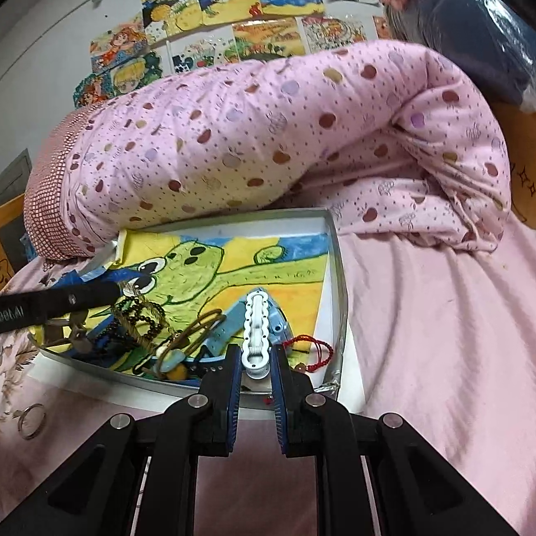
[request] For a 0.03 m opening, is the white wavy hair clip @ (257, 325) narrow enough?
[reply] Yes.
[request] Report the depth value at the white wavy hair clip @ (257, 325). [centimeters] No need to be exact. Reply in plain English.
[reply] The white wavy hair clip @ (257, 325) is at a depth of 13 cm.
